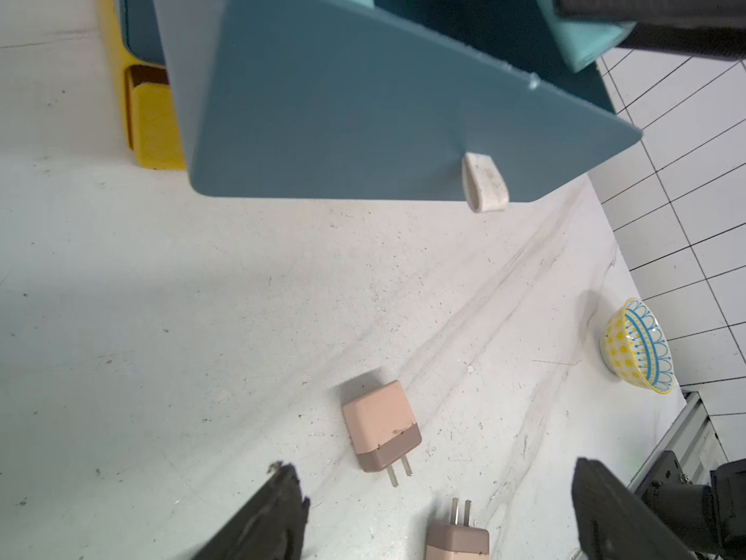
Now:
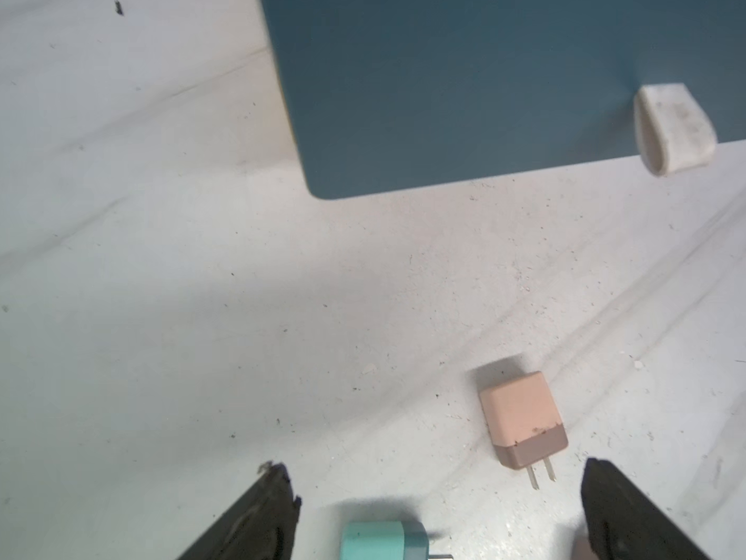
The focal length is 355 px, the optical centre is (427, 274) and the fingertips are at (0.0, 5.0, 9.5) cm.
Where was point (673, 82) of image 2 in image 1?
[484, 153]
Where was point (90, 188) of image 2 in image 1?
out of view
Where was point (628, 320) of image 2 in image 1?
[462, 333]
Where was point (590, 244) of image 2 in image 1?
[433, 271]
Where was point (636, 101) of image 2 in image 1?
[463, 161]
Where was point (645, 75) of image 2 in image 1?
[467, 145]
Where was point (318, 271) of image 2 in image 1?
[158, 292]
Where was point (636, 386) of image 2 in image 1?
[469, 386]
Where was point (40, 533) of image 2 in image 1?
out of view
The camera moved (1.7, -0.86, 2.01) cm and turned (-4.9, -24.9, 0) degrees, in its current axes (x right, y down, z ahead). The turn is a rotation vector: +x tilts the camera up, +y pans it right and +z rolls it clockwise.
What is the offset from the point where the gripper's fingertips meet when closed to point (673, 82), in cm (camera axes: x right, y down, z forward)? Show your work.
Match in image 1: (484, 153)
Lens distortion: small
Corrected for the turn = (484, 153) rotated by (4.9, 24.9, 0) degrees = (673, 90)
Shift in y = 90 − 82 = 8 px, too small to triangulate
Depth by eye ≈ 9.1 cm
Right of the camera ≈ 6.3 cm
Down from the camera ≈ -4.6 cm
From the fingertips = (right, down, depth) − fingertips = (6.3, -4.6, 9.1) − (0.0, 5.0, 9.5) = (6.3, -9.6, -0.4) cm
Between the fingers? no
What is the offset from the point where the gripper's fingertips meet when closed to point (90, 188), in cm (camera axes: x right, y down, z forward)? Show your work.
Match in image 1: out of view, so can't triangulate
Depth by eye ≈ 21.2 cm
Right of the camera ≈ -20.2 cm
Down from the camera ≈ -4.8 cm
From the fingertips = (right, down, depth) − fingertips = (-20.2, -4.8, 21.2) − (0.0, 5.0, 9.5) = (-20.2, -9.8, 11.7) cm
Between the fingers? no
